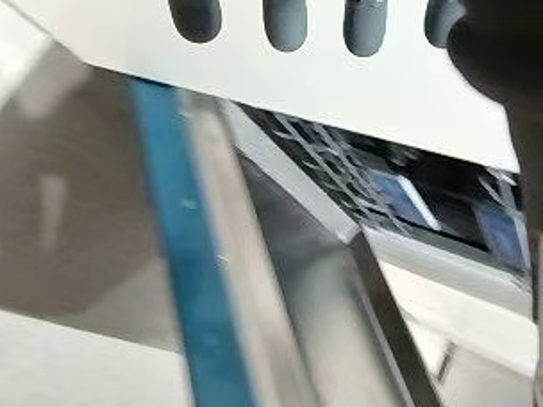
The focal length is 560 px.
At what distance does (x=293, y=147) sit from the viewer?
1.901 feet

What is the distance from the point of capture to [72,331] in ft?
2.686

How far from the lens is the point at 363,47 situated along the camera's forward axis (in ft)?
0.608

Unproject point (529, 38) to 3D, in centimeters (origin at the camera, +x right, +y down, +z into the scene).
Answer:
(2.6, -1.7, 5.4)

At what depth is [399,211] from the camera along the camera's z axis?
0.563 meters

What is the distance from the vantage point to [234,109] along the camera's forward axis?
56.6 cm

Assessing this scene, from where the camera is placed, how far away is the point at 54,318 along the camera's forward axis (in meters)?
0.799

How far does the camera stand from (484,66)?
0.192 feet

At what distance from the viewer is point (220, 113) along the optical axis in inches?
21.16

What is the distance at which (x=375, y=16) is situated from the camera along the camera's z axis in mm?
170
